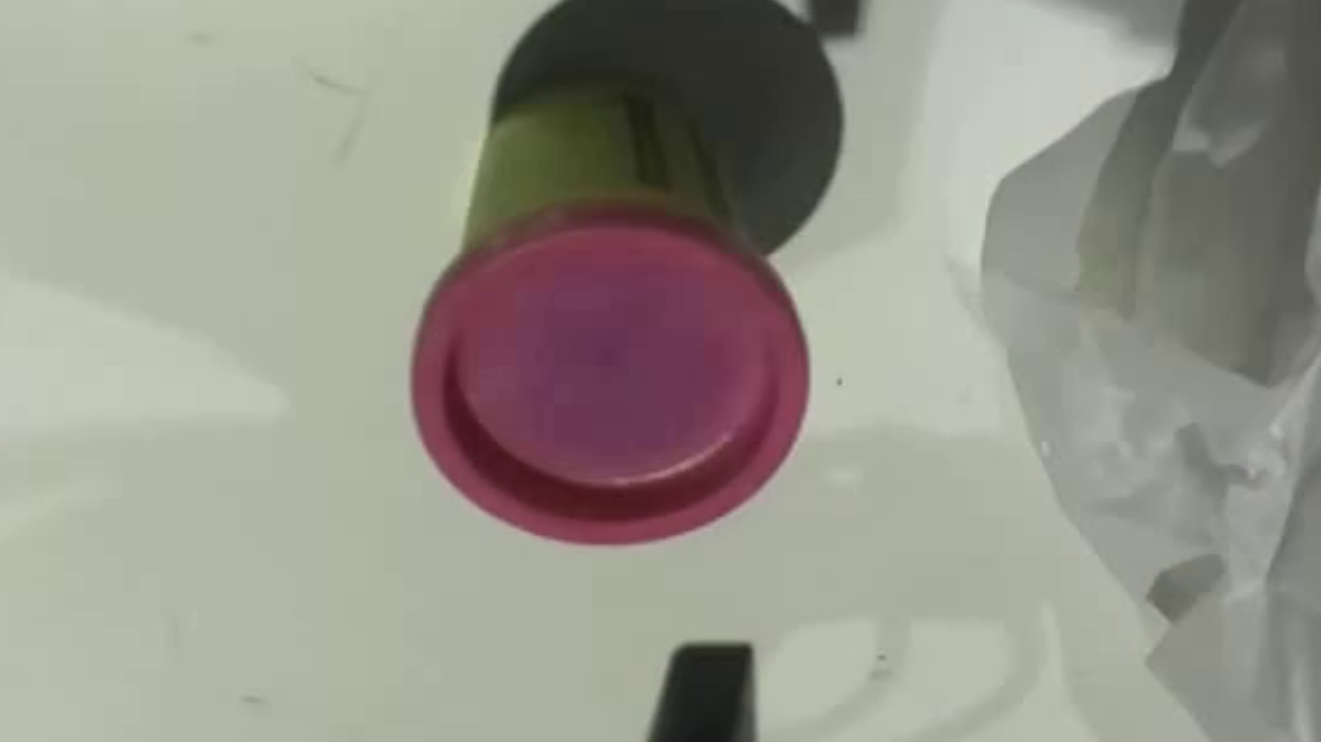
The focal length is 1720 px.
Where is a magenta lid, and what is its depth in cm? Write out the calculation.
Position in the image: (615, 346)
Edge pixels: (414, 374), (808, 374)
Apparent size = 808 - 414 = 394 px
True size ≈ 5.0 cm
Depth = focal length · true size / apparent size = 1720 · 5.0 / 394 = 21.8 cm
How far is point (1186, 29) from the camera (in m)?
0.261
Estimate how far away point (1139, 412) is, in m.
0.261
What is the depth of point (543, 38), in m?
0.245
